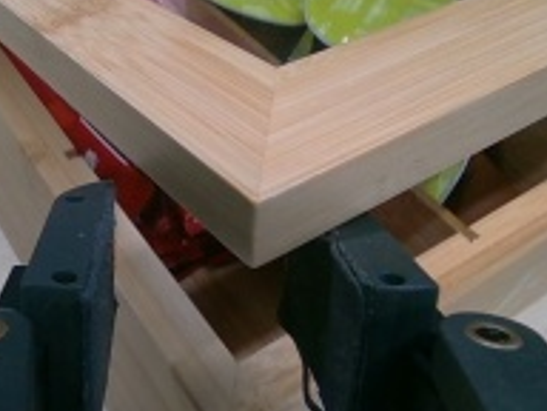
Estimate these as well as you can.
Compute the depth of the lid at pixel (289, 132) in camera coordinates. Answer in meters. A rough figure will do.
0.09 m
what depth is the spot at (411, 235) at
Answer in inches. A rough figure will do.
6 in
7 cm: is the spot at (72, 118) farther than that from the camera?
yes
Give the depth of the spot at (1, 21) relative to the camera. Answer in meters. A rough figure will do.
0.14 m
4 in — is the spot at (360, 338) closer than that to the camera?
yes
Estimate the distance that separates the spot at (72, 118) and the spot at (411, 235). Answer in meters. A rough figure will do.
0.10 m
